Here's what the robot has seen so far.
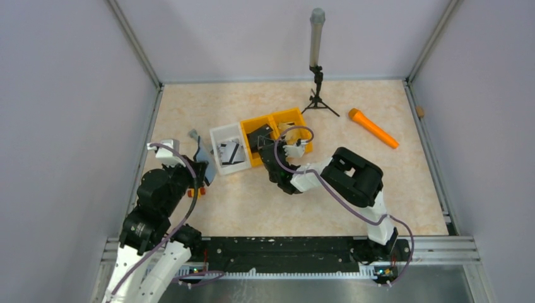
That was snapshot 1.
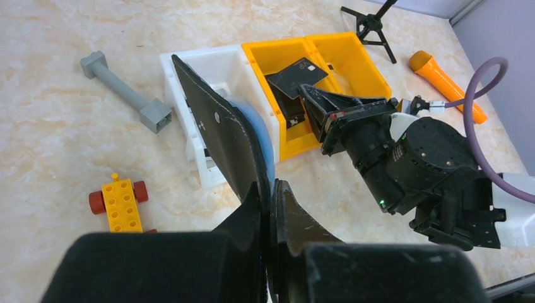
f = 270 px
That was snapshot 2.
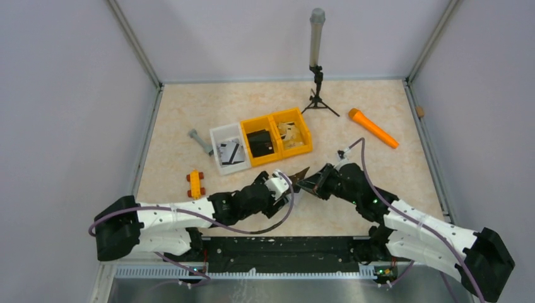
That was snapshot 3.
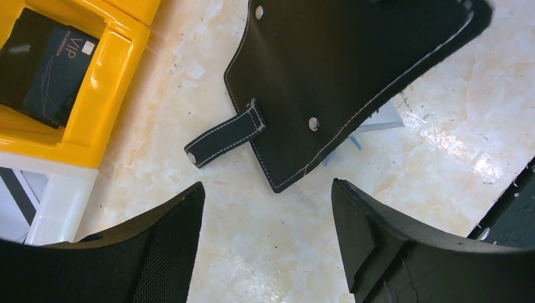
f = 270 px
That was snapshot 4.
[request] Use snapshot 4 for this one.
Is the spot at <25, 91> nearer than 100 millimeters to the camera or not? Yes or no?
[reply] No.
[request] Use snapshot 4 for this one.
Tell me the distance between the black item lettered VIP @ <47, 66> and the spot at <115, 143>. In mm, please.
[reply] 96 millimeters.
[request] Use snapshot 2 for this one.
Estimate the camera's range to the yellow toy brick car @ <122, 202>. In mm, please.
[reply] 317 millimeters.
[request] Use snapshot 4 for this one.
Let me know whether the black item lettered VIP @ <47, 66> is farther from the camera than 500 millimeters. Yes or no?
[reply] No.
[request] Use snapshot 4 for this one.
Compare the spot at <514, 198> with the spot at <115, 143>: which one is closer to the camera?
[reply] The spot at <514, 198>.
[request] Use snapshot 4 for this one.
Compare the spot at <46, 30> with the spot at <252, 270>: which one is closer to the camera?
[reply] The spot at <252, 270>.
